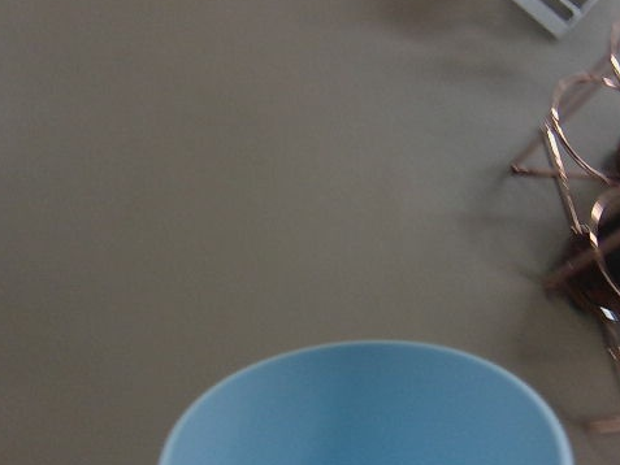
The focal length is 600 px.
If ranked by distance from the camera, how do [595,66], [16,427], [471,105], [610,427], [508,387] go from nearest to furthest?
[508,387] → [16,427] → [610,427] → [471,105] → [595,66]

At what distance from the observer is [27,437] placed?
0.302 metres

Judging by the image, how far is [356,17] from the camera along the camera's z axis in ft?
1.445

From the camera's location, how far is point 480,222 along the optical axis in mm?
422

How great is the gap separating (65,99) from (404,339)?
0.251m

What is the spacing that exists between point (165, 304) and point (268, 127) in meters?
0.132

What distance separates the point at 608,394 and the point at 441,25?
0.966ft

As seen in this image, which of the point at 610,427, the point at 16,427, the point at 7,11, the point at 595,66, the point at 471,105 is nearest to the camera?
the point at 16,427

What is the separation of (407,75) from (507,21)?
0.113 meters

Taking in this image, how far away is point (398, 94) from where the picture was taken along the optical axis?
1.420 ft

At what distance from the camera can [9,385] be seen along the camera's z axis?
0.307 meters

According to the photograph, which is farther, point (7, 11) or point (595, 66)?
point (595, 66)

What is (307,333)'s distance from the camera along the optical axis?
361 mm

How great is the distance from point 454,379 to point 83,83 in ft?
0.970

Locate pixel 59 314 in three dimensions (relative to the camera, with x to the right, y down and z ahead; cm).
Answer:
(-13.4, 4.4, 32.4)

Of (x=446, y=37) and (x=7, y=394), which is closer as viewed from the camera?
(x=7, y=394)

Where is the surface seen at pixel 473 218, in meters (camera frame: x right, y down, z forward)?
(0.114, -0.010, 0.421)

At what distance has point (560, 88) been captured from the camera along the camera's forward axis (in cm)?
47.0

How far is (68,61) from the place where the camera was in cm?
36.6

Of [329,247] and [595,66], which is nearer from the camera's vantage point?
[329,247]

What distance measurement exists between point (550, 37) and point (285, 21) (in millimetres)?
226

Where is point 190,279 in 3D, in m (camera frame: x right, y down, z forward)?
(-0.069, 0.027, 0.350)

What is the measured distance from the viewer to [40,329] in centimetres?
31.9
